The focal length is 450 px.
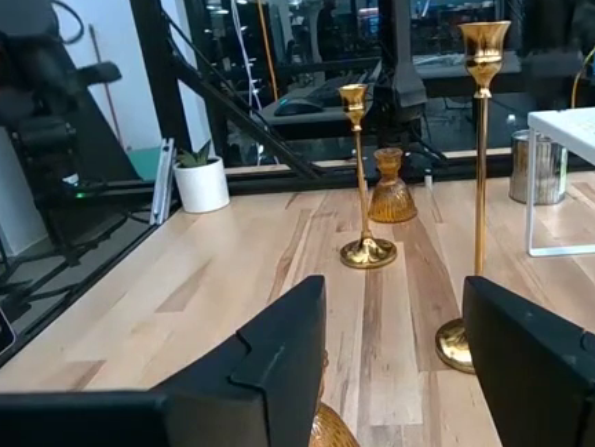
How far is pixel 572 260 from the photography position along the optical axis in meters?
0.45

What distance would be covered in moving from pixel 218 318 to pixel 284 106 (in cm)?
82.8

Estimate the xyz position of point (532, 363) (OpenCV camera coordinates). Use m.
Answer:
(0.038, 0.023, 0.069)

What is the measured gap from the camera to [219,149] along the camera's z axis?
820 mm

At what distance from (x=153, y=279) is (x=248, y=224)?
0.555ft

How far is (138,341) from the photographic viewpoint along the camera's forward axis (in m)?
0.44

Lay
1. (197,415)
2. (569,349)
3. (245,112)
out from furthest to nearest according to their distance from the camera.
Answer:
1. (245,112)
2. (569,349)
3. (197,415)

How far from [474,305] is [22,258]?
3492mm

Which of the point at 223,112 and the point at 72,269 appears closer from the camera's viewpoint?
the point at 72,269

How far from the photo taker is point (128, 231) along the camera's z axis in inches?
28.03

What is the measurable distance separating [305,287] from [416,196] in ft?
2.04

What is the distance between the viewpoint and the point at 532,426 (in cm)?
7.0

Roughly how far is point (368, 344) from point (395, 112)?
1.352 feet

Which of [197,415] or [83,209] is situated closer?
[197,415]

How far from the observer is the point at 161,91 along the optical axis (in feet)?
2.49

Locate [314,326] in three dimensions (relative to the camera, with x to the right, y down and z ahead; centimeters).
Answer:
(0.4, 2.0, 8.8)

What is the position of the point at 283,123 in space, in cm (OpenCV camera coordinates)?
(-3.2, -24.9, 113.2)

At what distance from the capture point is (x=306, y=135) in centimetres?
113.5

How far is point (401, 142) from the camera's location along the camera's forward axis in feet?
2.38

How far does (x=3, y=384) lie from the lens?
41.4cm

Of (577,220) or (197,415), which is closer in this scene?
(197,415)

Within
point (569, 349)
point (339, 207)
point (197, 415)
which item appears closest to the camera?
point (197, 415)

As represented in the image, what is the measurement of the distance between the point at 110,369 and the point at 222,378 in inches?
15.27
